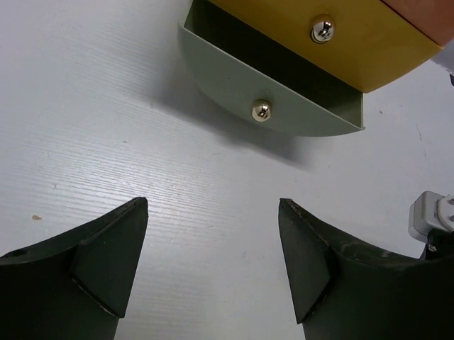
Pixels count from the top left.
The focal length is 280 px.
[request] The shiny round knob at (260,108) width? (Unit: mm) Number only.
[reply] 20
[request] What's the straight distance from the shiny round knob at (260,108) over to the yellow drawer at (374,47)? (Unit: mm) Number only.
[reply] 118
